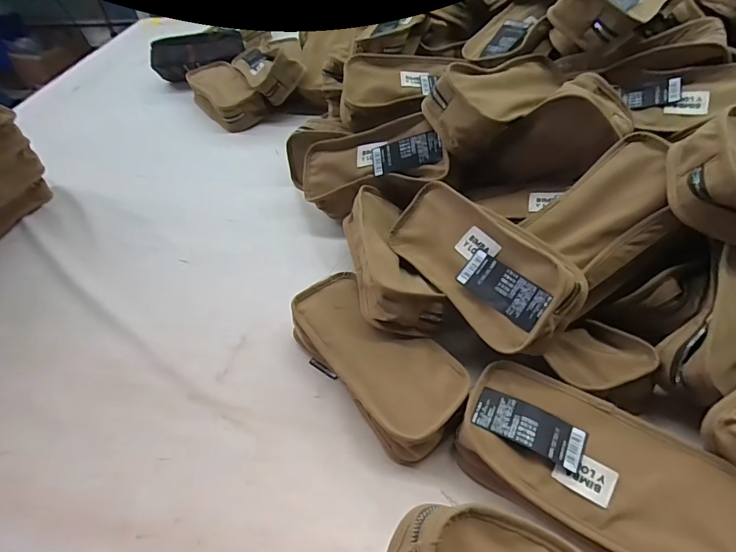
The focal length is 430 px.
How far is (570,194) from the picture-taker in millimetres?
413

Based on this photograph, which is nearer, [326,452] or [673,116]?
[326,452]

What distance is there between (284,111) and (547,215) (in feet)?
1.76

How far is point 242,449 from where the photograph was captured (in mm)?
382

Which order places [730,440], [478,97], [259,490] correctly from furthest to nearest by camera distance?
[478,97] → [259,490] → [730,440]

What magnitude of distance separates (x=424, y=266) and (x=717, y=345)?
0.24 metres

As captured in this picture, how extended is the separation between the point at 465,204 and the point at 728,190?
192 mm

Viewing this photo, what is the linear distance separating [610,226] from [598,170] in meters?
0.06

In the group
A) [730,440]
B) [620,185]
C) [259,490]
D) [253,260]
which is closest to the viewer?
[730,440]

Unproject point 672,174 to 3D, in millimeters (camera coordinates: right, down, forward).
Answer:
(250, -84, 360)

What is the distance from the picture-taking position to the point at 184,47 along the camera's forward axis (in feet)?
2.72

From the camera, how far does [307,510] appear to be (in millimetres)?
342

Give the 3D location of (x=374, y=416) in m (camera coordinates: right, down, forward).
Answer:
(0.004, 0.116, 0.353)

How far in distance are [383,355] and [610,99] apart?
33.7 cm

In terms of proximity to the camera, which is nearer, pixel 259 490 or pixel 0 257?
pixel 259 490

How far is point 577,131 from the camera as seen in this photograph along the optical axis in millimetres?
429

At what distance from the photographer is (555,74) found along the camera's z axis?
0.54 meters

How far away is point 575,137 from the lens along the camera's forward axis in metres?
0.43

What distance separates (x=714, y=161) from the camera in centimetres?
32.8

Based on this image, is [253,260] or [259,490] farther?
[253,260]

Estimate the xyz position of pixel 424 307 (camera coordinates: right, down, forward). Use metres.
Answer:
(0.051, 0.029, 0.390)

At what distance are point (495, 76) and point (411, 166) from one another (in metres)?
0.13

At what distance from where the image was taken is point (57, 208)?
2.044 ft
